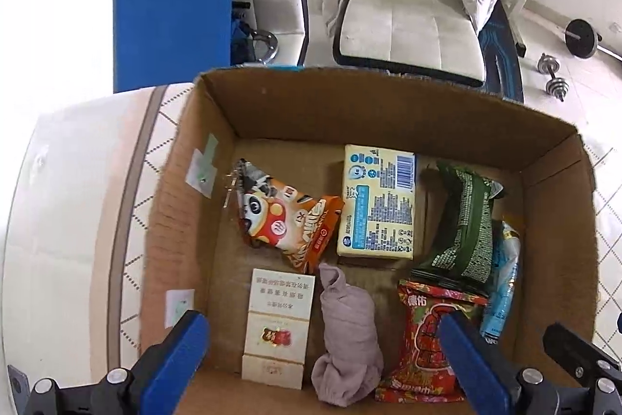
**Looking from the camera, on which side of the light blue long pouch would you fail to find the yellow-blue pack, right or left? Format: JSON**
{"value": "right"}

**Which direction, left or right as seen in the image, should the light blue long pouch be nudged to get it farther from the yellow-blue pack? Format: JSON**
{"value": "right"}

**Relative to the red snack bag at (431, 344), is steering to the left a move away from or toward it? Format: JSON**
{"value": "away from"}

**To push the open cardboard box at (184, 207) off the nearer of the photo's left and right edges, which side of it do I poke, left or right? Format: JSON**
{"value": "right"}

